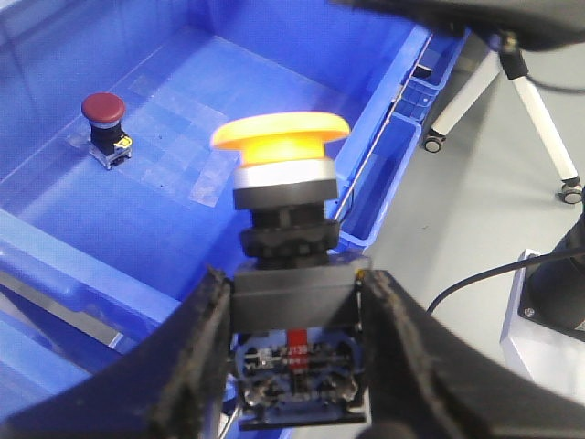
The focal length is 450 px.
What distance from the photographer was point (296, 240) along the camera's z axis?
4.74 inches

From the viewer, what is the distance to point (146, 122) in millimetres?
529

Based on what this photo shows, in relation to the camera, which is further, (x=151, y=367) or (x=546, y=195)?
(x=546, y=195)

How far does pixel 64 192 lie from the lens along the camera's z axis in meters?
0.46

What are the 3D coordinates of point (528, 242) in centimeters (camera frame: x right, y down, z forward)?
(74.1, 13.7, 142.0)

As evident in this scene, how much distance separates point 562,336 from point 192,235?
1.252 feet

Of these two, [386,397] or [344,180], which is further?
[344,180]

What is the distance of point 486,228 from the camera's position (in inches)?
56.89

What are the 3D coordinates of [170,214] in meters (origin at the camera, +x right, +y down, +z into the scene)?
(-0.127, 0.016, 0.466)

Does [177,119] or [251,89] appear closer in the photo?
[177,119]

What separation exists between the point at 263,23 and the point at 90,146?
27.1 centimetres

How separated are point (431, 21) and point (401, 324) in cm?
17.3

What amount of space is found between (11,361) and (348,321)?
19.1cm

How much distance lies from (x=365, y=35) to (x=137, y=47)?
27.7 centimetres

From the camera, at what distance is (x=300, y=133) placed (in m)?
0.12

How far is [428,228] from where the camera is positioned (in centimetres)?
143.3

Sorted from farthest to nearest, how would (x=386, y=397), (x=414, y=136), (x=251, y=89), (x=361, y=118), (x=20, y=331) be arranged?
(x=414, y=136), (x=251, y=89), (x=361, y=118), (x=20, y=331), (x=386, y=397)

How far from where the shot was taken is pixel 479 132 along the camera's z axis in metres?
1.72

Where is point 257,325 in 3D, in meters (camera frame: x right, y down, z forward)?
(-0.009, 0.033, 0.117)

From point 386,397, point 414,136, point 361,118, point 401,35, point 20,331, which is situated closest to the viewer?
point 386,397

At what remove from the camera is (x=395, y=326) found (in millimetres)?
93

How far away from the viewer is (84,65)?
0.48 m

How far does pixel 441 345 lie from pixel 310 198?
52 millimetres
